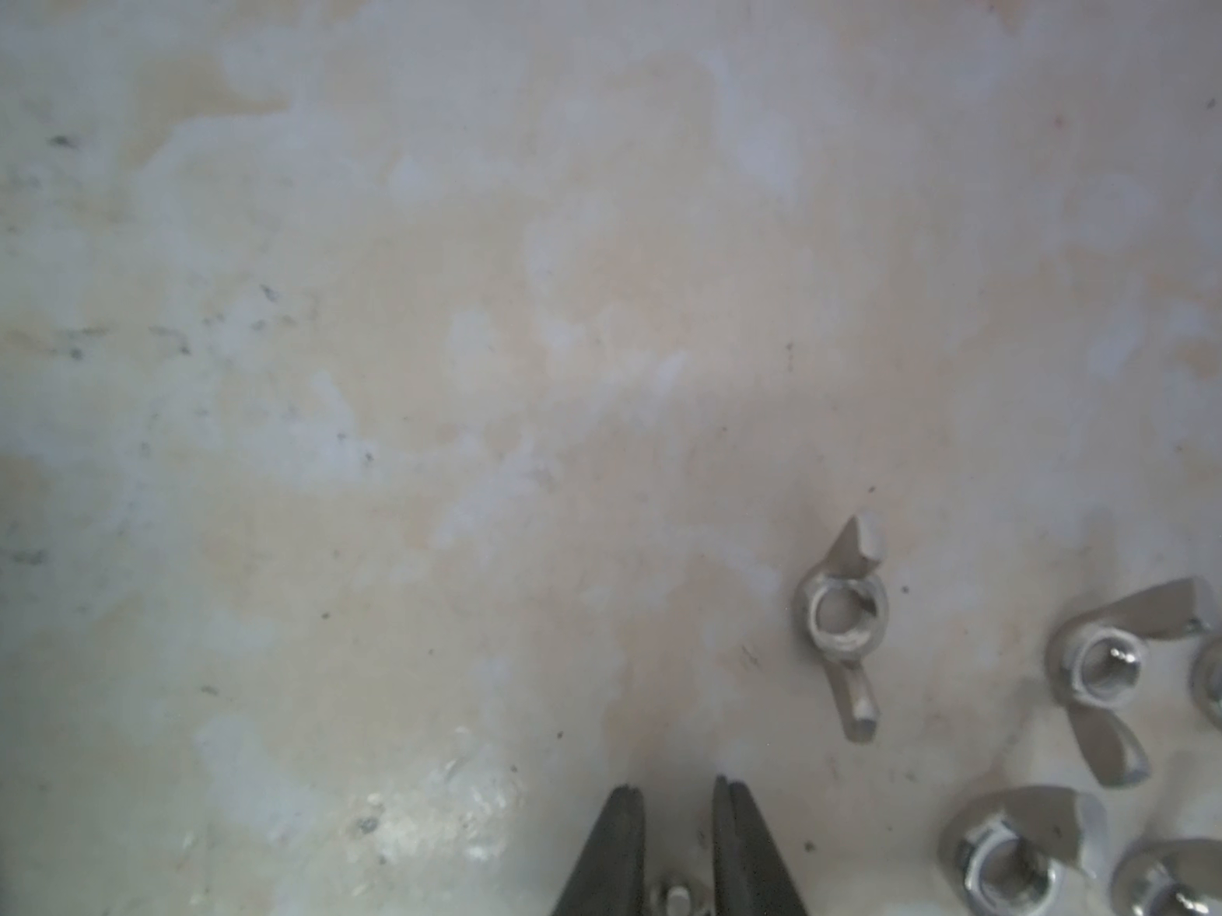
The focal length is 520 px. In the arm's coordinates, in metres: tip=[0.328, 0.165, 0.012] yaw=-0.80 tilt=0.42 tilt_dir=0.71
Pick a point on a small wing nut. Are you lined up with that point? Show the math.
Small wing nut: at (677, 904)
Where the gripper would land: (709, 787)
Gap right in the picture ≈ -0.006 m
Gap up in the picture ≈ -0.018 m
Picture right, in the arm's axes = (cos(yaw), sin(yaw)) = (cos(-0.80), sin(-0.80)) = (0.697, -0.717)
Picture up, in the arm's axes = (-sin(yaw), cos(yaw)) = (0.717, 0.697)
Move = gap right * picture right + gap up * picture up = -0.006 * (0.697, -0.717) + (-0.018) * (0.717, 0.697) = (-0.017, -0.008) m
Goal = tip + move = (0.328, 0.165) + (-0.017, -0.008) = (0.311, 0.157) m
Distance to move = sqrt((-0.017)^2 + (-0.008)^2) = 0.019 m
Lined up (within 0.02 m)? 0.019 < 0.02, so yes
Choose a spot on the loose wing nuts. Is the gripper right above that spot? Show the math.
Loose wing nuts: at (1115, 662)
Where the gripper would land: (709, 787)
Gap right in the picture ≈ 0.072 m
Gap up in the picture ≈ 0.022 m
Picture right, in the arm's axes = (cos(yaw), sin(yaw)) = (cos(-0.80), sin(-0.80)) = (0.697, -0.717)
Picture up, in the arm's axes = (-sin(yaw), cos(yaw)) = (0.717, 0.697)
Move = gap right * picture right + gap up * picture up = 0.072 * (0.697, -0.717) + 0.022 * (0.717, 0.697) = (0.066, -0.036) m
Goal = tip + move = (0.328, 0.165) + (0.066, -0.036) = (0.394, 0.129) m
Distance to move = sqrt(0.066^2 + (-0.036)^2) = 0.075 m
Lined up (within 0.02 m)? 0.075 >= 0.02, so no
